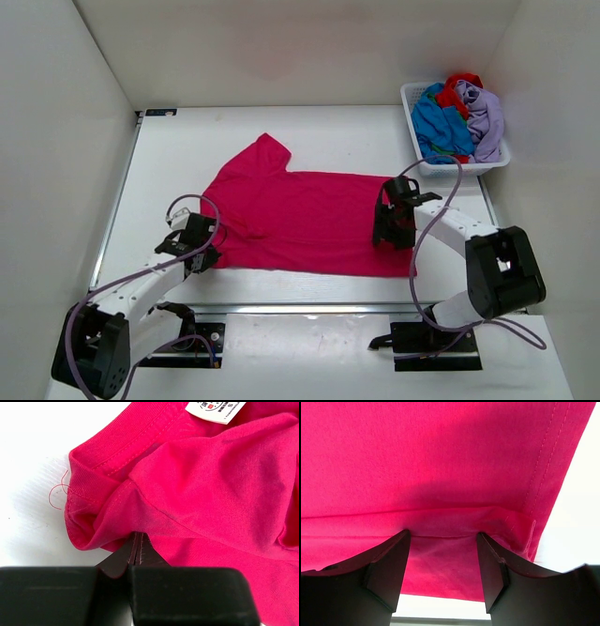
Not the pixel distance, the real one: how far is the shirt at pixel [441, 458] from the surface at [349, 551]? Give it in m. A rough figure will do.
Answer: 0.13 m
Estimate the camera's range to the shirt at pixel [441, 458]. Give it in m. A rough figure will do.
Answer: 0.12 m
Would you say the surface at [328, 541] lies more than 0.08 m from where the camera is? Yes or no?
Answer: Yes
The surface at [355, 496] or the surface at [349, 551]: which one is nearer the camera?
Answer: The surface at [355, 496]
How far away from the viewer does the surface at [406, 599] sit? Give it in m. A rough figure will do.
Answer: 0.22 m
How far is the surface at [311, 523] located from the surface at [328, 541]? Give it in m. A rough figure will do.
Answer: 0.02 m
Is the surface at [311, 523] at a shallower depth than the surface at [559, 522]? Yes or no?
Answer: No
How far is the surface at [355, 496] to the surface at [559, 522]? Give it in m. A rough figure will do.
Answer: 0.16 m
